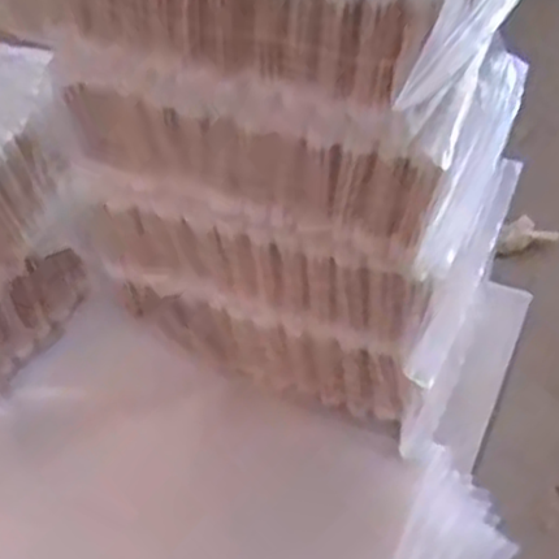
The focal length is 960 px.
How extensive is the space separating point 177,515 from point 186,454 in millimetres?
34

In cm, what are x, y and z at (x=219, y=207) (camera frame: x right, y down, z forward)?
(-3.2, -3.8, 51.0)

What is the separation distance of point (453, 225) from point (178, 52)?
6.27 inches

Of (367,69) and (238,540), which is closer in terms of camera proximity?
(367,69)

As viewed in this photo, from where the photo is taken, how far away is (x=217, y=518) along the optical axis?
550 millimetres

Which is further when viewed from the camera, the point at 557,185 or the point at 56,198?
the point at 557,185

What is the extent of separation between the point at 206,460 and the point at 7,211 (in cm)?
19.0

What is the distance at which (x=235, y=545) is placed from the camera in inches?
21.43

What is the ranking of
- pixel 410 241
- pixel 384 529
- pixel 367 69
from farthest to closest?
pixel 384 529 > pixel 410 241 > pixel 367 69

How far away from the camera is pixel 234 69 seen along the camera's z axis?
0.44 meters

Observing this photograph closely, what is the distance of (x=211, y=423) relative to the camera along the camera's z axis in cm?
56.4

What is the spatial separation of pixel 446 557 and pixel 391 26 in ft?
0.91

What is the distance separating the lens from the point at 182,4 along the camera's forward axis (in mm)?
427

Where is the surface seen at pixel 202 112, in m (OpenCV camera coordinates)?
(-0.038, -0.082, 0.468)

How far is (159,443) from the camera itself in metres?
0.56

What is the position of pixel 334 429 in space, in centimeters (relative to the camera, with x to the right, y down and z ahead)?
(3.2, 8.7, 56.5)

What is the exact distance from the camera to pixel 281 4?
15.75 inches

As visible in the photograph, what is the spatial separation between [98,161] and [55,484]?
0.19 metres

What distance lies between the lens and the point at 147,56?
45.5 centimetres

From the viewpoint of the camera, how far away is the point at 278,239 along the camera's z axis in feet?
1.67

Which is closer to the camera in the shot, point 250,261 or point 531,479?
point 250,261

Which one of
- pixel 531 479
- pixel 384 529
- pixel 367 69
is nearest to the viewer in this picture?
pixel 367 69

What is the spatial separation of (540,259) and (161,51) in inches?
38.57
